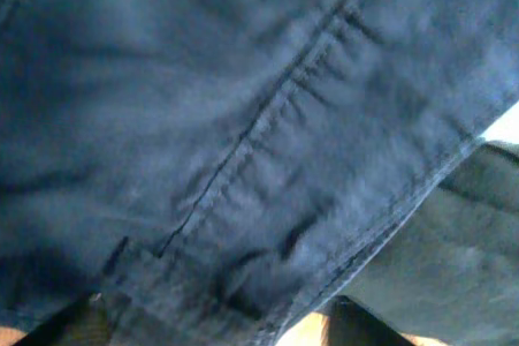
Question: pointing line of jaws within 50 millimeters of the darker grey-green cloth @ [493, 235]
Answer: no

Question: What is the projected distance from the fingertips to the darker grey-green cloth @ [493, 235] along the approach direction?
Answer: 17 millimeters

